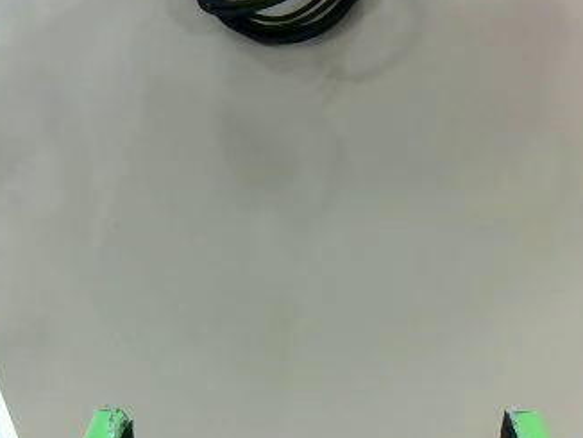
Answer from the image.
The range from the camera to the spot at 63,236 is 42 centimetres.
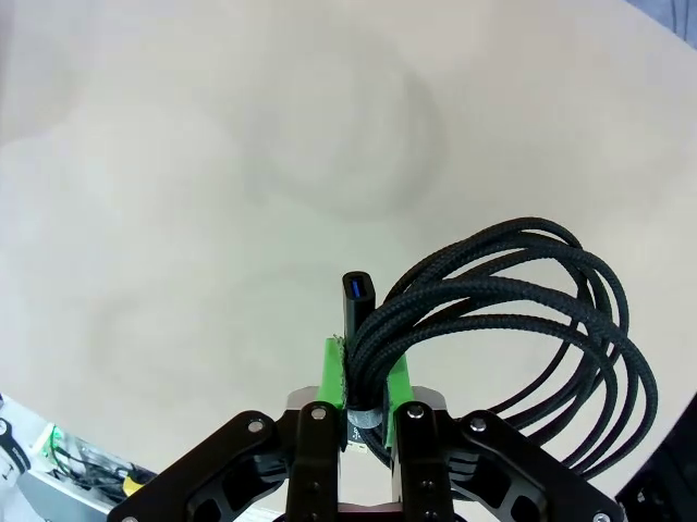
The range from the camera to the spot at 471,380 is 32 centimetres.
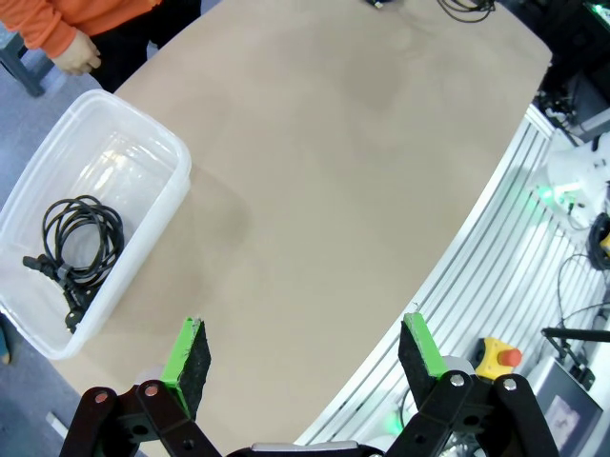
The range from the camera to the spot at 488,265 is 68 centimetres.
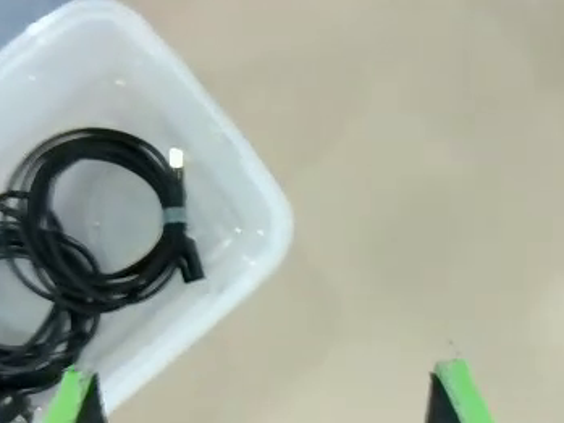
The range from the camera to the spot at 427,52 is 48 centimetres.
